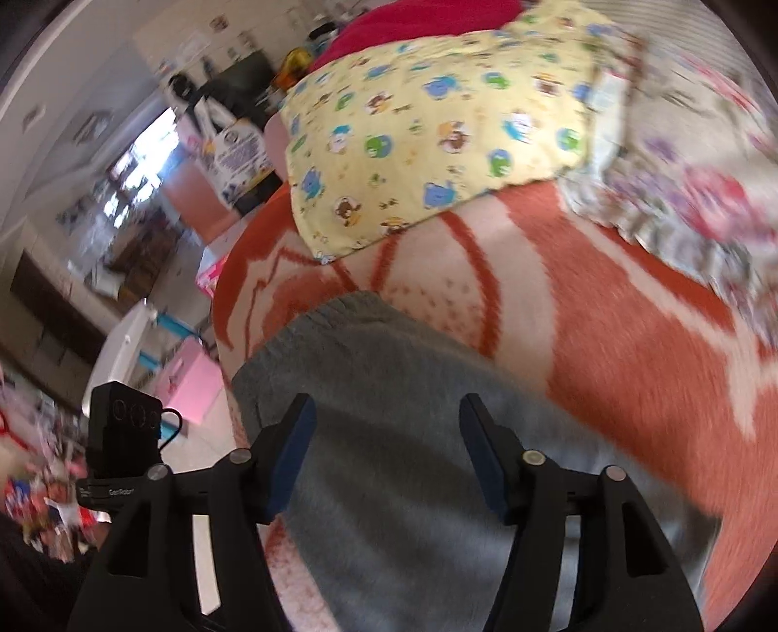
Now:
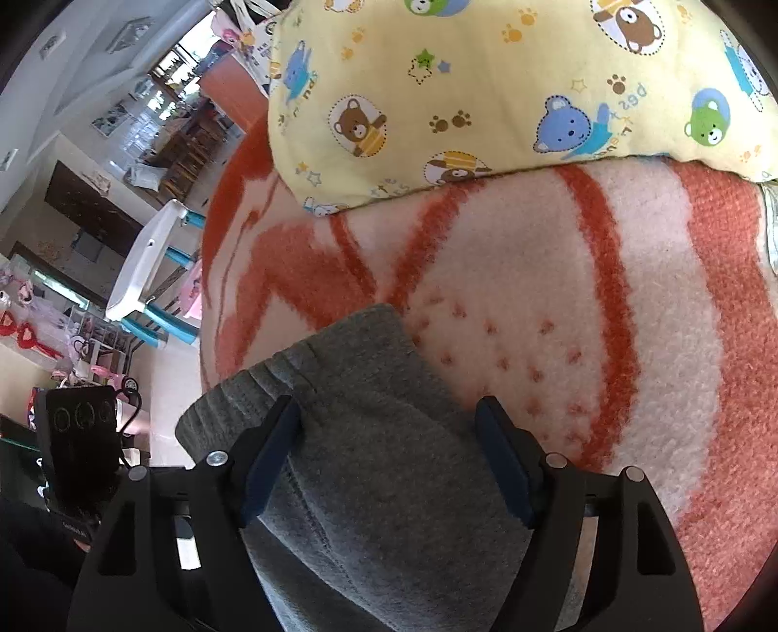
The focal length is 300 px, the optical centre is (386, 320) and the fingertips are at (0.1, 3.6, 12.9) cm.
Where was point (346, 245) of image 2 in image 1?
[342, 274]
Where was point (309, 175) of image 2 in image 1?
[321, 238]
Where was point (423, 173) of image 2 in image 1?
[379, 229]
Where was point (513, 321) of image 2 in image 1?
[433, 286]
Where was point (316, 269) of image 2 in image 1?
[325, 291]
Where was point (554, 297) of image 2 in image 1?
[449, 269]
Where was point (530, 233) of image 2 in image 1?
[432, 245]
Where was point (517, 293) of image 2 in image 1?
[432, 273]
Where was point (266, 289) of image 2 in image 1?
[290, 313]
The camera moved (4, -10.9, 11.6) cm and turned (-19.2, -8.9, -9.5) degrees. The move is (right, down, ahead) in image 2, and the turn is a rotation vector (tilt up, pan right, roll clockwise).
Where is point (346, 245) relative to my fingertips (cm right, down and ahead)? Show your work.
Same point in image 1: (342, 274)
Lens distortion: small
Without the rotation = (342, 274) rotated by (19.2, 8.9, 9.5) degrees = (405, 159)
Disparity in y = 159 − 245 = -86 px
Pixels from centre = 159 − 320 = -161 px
Depth = (focal length × move down − pixels from centre × move ahead) ÷ disparity = (300 × (-10.9) − (-161) × 11.6) ÷ (-86) = (-3270 − (-1867.6)) ÷ (-86) = -1402.4 ÷ (-86) = 16.3 cm
Right of the camera = (x − centre x) × depth ÷ focal length = (346 − 386) × 16.3 ÷ 300 = -2.2 cm
Down from the camera = (y − centre y) × depth ÷ focal length = (245 − 320) × 16.3 ÷ 300 = -4.1 cm
From the fingertips = (right, down, depth) − fingertips = (-2.2, -4.1, 16.3) − (0.1, 3.6, 12.9) = (-2.3, -7.7, 3.4) cm
Between the fingers? no
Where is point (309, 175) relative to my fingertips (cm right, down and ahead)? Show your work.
Same point in image 1: (321, 238)
Lens distortion: significant, but it mostly cancels in the depth
Without the rotation = (321, 238) rotated by (19.2, 8.9, 9.5) degrees = (388, 109)
Disparity in x = 388 − 309 = 79 px
Pixels from centre = 388 − 386 = 2 px
Depth = (focal length × move right − pixels from centre × move ahead) ÷ disparity = (300 × 4 − 2 × 11.6) ÷ 79 = (1200 − 23.2) ÷ 79 = 1176.8 ÷ 79 = 14.9 cm
Right of the camera ≈ -4.3 cm
Down from the camera ≈ -8.1 cm
From the fingertips = (right, down, depth) − fingertips = (-4.3, -8.1, 14.9) − (0.1, 3.6, 12.9) = (-4.4, -11.7, 2.0) cm
Between the fingers? no
